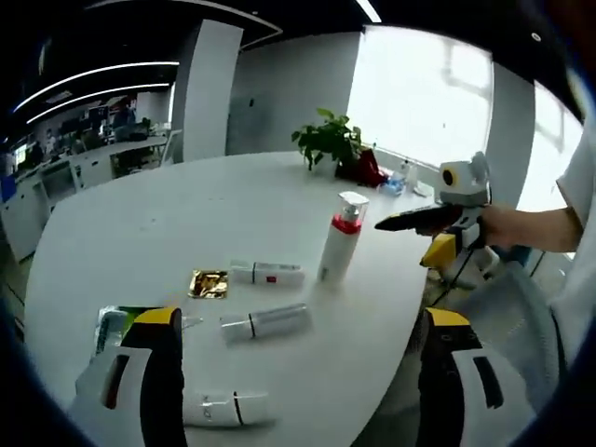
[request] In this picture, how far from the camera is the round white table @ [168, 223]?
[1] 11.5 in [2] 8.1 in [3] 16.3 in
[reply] 3
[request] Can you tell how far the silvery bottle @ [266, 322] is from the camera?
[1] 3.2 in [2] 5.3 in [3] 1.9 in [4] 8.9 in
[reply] 4
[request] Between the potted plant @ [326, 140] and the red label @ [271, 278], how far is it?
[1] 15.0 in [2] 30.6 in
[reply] 2
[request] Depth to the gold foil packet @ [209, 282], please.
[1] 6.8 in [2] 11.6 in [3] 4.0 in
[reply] 2
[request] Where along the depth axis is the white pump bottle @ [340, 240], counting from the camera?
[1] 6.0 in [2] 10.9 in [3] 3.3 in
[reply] 2
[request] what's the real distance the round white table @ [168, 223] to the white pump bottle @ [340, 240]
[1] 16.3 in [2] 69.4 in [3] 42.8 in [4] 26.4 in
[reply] 1
